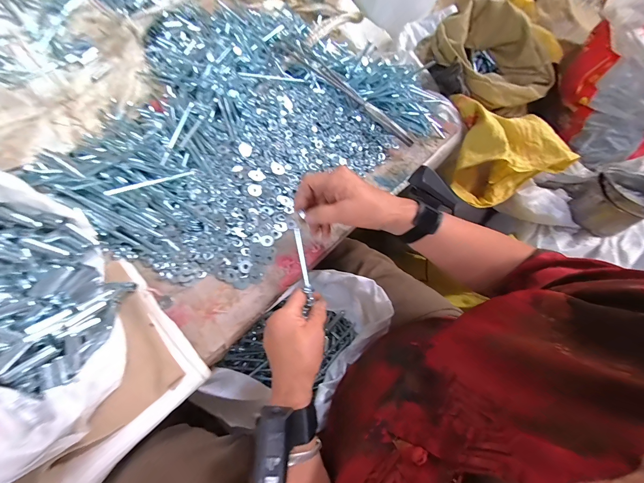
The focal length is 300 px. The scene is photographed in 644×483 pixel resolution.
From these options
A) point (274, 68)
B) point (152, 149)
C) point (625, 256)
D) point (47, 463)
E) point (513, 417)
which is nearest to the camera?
point (513, 417)

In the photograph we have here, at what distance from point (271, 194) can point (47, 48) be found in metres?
0.677

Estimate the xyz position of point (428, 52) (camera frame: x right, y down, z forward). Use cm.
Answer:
(28.1, -49.7, 77.7)

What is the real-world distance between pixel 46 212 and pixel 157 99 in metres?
0.347

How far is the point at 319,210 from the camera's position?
374 mm

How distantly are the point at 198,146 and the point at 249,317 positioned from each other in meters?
0.307

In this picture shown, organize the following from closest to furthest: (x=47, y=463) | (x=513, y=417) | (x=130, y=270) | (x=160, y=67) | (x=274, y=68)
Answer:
(x=513, y=417), (x=47, y=463), (x=130, y=270), (x=274, y=68), (x=160, y=67)

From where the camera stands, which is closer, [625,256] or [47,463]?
[47,463]

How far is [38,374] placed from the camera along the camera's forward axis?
303mm

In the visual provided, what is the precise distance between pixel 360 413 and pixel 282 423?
9.8cm

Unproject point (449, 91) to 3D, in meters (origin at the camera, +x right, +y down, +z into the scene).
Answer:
(0.308, -0.363, 0.714)

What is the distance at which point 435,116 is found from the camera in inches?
24.28

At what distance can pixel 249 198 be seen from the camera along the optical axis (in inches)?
18.64

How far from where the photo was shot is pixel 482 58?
2.531 ft

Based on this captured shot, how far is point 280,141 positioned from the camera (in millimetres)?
524

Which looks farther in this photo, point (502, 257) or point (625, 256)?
point (625, 256)

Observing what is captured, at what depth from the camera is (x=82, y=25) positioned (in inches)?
28.60

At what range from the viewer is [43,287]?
362 millimetres

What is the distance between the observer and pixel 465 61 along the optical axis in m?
0.690

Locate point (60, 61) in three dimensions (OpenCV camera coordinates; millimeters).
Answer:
(-574, -395, 649)

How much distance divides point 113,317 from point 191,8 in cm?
86.5

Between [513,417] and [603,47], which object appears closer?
[513,417]

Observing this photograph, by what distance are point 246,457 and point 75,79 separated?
0.783 meters
